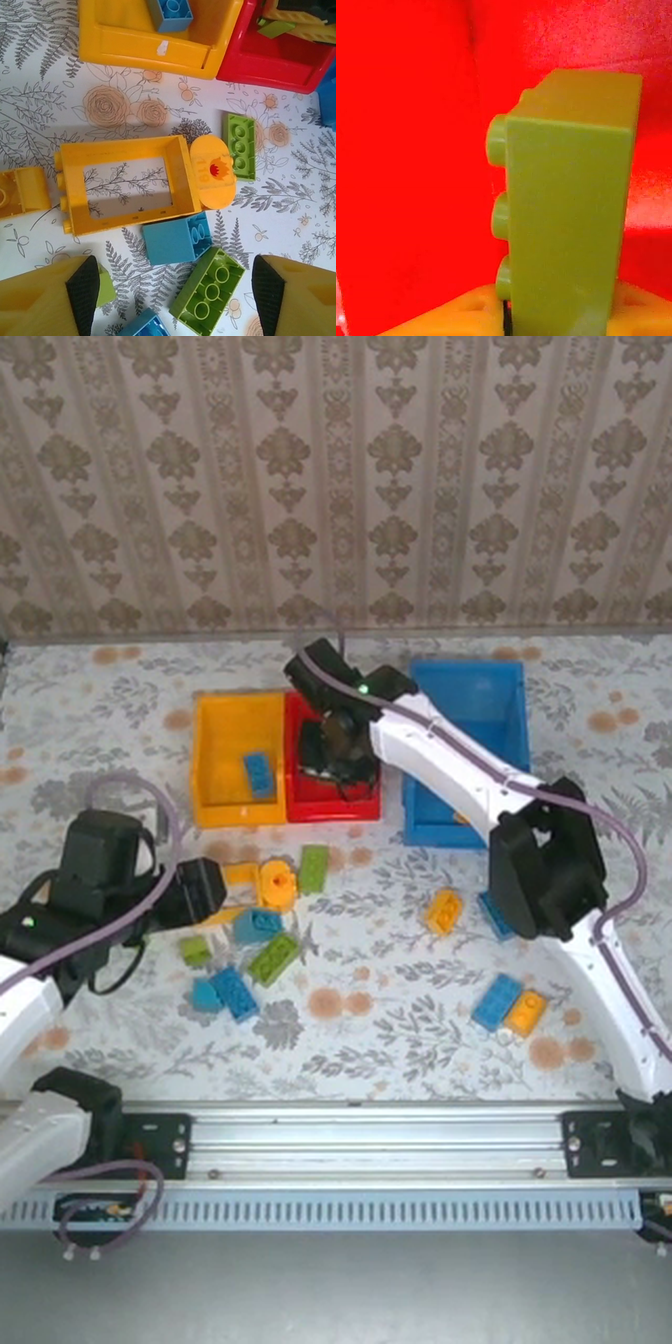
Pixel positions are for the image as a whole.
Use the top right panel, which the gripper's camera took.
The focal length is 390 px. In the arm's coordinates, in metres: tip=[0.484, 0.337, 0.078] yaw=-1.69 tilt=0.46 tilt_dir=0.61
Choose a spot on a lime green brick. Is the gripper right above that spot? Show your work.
Lime green brick: pixel (568, 226)
Spot straight below the gripper: (551, 303)
Error right in the picture ≈ 0.011 m
Error up in the picture ≈ 0.026 m
Picture right, in the arm's axes = (cos(yaw), sin(yaw)) = (cos(-1.69), sin(-1.69)) = (-0.119, -0.993)
Picture up, in the arm's axes = (-sin(yaw), cos(yaw)) = (0.993, -0.119)
Move = error right · picture right + error up · picture up = 0.011 · (-0.119, -0.993) + 0.026 · (0.993, -0.119) = (0.025, -0.014) m
New position = tip + move = (0.484, 0.337) + (0.025, -0.014) = (0.509, 0.323) m
Length of the move = √(0.025² + (-0.014)²) = 0.029 m
Lined up (within 0.02 m)? 0.029 ≥ 0.02, so no
